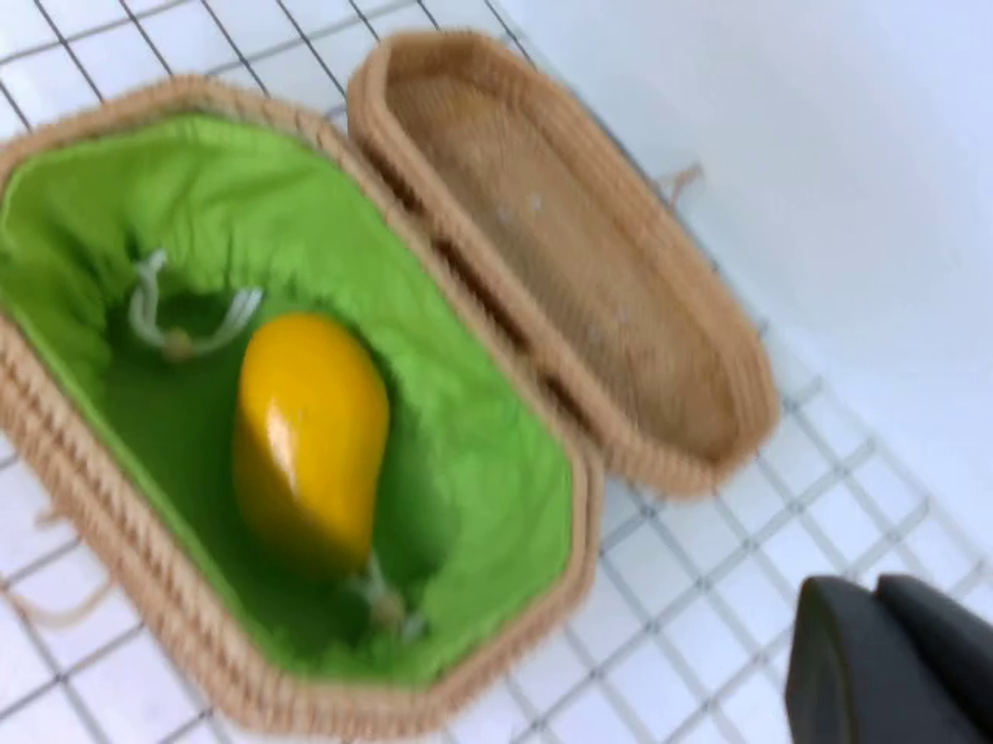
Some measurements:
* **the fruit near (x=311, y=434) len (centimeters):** 10
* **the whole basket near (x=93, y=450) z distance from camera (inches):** 12
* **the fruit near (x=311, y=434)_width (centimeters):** 6
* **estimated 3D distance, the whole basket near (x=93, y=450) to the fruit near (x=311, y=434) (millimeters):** 84
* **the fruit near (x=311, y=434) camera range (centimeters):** 37
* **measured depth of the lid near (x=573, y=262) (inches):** 22
